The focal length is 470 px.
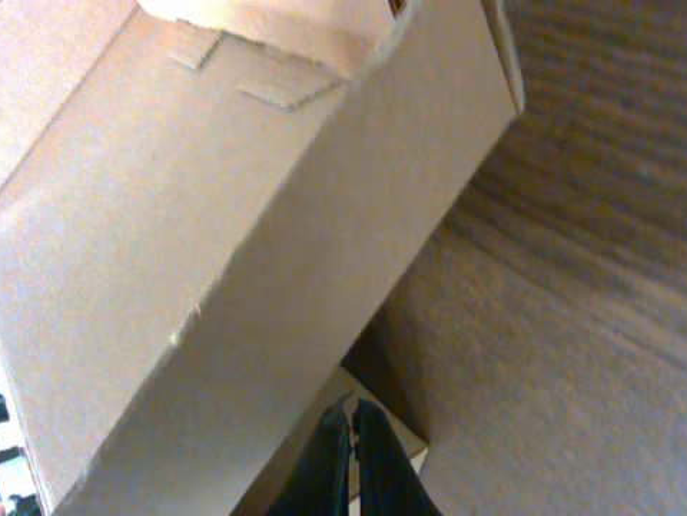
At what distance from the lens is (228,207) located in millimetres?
123

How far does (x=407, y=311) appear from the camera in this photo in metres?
0.15

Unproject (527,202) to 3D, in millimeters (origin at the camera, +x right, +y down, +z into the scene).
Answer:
(44, -13, 109)

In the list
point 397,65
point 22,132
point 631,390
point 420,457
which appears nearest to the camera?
point 397,65

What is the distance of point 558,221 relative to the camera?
0.10 metres

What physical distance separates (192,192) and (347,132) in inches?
3.04

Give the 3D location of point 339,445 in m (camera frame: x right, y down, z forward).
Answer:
(-0.001, 0.030, 0.074)

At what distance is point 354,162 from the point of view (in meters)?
0.07

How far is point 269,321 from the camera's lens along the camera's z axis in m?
0.08

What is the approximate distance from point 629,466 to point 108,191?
0.559 feet

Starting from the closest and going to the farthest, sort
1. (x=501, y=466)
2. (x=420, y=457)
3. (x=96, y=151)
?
(x=501, y=466)
(x=420, y=457)
(x=96, y=151)

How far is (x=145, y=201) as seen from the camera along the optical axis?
14.5cm

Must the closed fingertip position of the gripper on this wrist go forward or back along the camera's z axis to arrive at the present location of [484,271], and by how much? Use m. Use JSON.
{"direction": "forward", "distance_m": 0.027}

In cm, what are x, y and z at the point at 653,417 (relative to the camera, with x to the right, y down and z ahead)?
(6.6, 3.4, 9.7)

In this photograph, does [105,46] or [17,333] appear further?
[105,46]

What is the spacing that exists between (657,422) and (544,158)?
62 millimetres

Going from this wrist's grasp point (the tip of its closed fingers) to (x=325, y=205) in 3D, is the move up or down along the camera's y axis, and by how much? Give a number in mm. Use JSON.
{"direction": "up", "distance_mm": 43}

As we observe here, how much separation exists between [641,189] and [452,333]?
0.209 ft

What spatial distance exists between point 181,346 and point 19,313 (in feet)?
0.39

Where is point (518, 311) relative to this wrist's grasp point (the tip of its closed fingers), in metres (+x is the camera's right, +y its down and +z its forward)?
(0.042, -0.021, 0.022)

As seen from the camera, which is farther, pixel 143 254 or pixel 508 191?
pixel 143 254

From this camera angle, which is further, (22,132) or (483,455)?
(22,132)

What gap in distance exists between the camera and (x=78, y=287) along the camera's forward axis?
145 mm

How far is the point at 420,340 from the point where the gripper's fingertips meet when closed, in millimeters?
56

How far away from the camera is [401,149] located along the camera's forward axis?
0.08 metres

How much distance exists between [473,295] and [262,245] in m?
0.07

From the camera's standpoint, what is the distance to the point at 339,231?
7.7 cm
